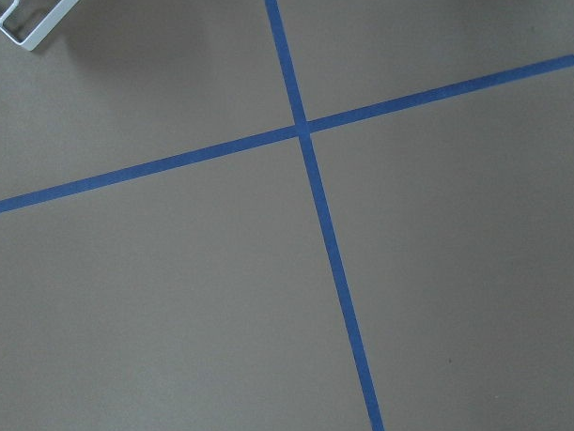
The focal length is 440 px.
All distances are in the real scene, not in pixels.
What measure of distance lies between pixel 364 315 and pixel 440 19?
254 millimetres

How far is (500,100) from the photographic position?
1.190ft

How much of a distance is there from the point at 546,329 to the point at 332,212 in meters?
0.21

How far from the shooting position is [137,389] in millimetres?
374

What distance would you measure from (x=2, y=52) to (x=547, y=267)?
0.49 m

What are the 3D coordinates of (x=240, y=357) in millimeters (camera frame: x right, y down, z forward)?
(-39, 121, 372)

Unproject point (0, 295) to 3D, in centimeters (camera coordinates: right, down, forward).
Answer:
(-24.6, 6.9, 37.4)

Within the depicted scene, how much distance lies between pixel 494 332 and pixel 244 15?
339 millimetres

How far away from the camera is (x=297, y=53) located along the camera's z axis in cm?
36.5

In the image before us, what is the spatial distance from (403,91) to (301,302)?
0.645 feet

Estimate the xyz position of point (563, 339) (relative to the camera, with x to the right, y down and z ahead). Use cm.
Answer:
(23.3, 10.5, 36.6)

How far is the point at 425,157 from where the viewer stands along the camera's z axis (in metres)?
0.36

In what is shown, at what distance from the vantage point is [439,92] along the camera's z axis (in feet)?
1.19

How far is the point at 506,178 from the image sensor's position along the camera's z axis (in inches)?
14.34

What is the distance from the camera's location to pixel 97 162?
37.0 cm

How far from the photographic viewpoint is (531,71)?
0.36 metres

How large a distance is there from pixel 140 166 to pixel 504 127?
306mm

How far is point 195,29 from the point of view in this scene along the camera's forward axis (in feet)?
1.20
